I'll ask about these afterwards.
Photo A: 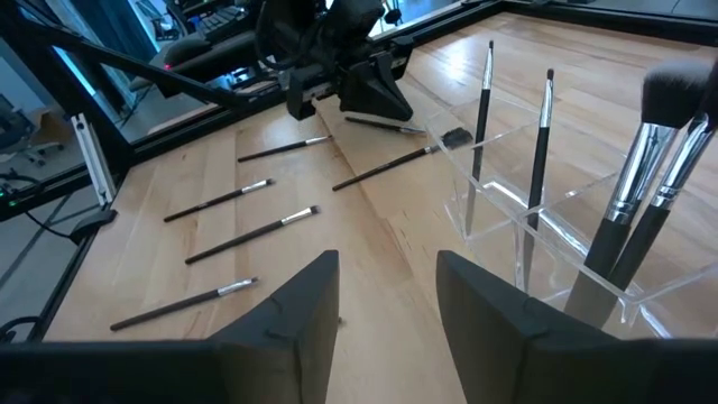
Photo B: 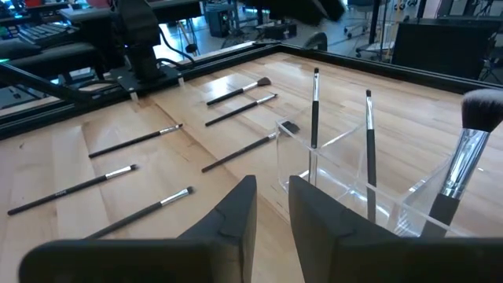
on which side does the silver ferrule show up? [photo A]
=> right
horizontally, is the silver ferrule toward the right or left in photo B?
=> right
